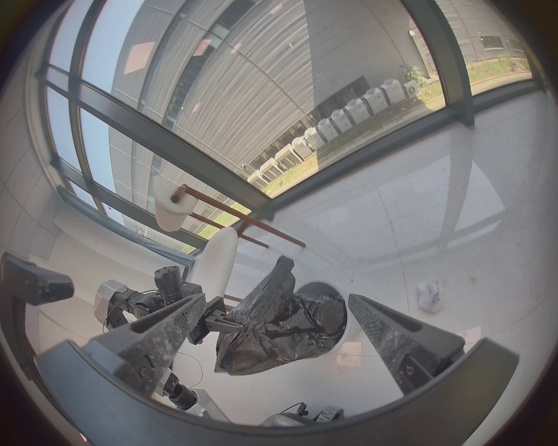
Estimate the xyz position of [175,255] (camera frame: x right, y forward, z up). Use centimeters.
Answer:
(-180.8, 236.0, -57.5)

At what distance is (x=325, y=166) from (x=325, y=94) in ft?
1.413

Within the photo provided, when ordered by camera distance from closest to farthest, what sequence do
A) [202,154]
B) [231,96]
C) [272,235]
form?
1. [231,96]
2. [202,154]
3. [272,235]

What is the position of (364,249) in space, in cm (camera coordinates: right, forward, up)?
(38.4, 59.6, -11.5)

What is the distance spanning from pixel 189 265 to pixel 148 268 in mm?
781

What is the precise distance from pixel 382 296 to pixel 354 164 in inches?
27.37

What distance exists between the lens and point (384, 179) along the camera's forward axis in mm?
646

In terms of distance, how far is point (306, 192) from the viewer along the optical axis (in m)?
1.019

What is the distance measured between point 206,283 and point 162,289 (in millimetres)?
333

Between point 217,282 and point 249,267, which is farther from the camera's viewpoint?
point 249,267

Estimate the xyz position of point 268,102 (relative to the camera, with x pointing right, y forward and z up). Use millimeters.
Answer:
(-41, 643, 622)

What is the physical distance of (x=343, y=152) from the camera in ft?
2.649

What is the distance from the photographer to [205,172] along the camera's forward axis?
2.927 ft

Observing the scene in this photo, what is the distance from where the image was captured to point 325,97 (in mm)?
598

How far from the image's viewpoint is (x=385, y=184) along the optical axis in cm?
63.5

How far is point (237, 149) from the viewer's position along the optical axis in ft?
2.922

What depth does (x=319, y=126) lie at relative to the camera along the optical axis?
2.430 ft

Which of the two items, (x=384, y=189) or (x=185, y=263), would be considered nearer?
(x=384, y=189)

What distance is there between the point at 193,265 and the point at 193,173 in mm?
2190

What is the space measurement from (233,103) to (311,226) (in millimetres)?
823

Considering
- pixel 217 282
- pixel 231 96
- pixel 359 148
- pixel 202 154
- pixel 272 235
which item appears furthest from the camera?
pixel 272 235

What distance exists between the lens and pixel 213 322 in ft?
0.756

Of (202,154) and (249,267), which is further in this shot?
(249,267)
